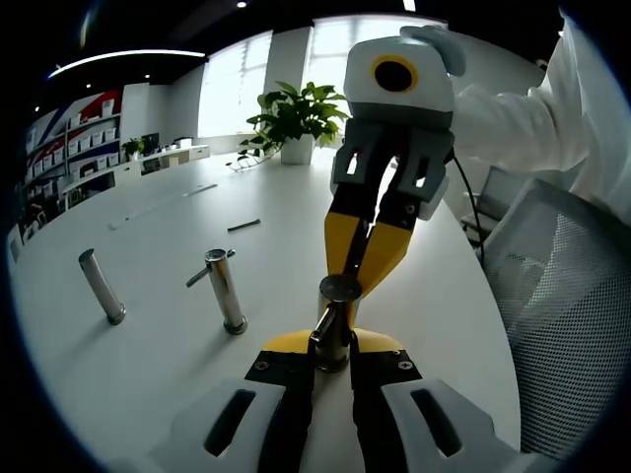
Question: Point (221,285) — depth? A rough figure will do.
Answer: 11 cm

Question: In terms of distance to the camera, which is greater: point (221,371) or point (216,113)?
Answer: Point (216,113)

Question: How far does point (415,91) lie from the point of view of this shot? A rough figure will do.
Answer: 9 cm

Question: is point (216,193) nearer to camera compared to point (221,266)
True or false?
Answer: False

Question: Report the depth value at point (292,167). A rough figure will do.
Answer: 73 cm

